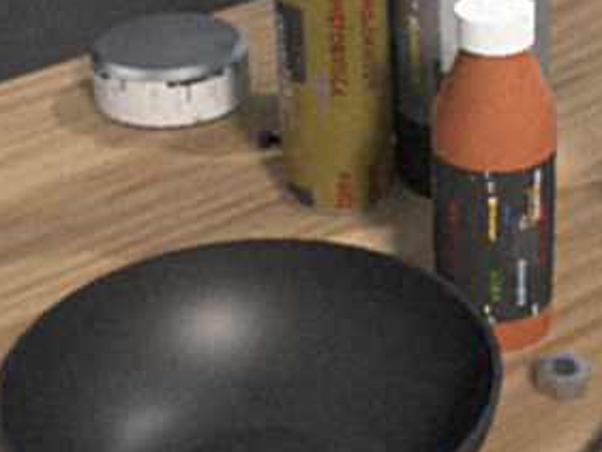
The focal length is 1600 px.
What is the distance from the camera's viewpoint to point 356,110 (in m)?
0.735

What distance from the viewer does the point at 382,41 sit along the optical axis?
73.0cm

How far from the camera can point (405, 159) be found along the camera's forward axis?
777 millimetres

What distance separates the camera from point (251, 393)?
2.080ft

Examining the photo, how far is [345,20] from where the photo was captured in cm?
71.1

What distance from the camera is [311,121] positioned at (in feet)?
2.423
